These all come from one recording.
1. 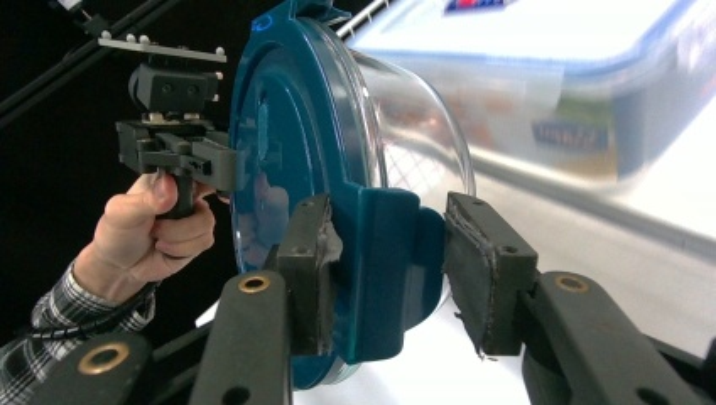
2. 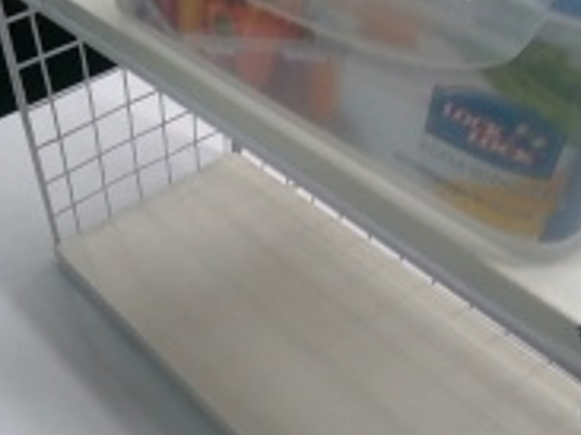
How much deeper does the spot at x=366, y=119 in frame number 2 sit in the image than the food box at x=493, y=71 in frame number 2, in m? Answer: 0.033 m
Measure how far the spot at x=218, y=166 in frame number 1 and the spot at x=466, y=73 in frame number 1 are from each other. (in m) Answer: 0.140 m
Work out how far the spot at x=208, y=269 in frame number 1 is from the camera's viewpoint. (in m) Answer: 1.312 m
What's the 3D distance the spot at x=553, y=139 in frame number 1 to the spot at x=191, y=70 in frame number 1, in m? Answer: 0.249 m
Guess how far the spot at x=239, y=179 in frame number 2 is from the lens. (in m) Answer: 0.485 m
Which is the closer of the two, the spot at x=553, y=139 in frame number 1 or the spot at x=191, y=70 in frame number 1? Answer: the spot at x=553, y=139 in frame number 1
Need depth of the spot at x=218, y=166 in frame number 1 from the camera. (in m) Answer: 0.208 m
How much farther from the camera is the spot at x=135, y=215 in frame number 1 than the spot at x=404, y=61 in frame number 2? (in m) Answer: 0.105 m
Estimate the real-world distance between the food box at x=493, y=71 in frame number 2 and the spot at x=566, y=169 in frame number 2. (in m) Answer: 0.026 m
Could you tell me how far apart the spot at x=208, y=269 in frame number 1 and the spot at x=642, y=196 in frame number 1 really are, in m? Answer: 1.354 m
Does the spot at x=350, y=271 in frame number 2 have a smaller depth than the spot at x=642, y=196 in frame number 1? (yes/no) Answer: no
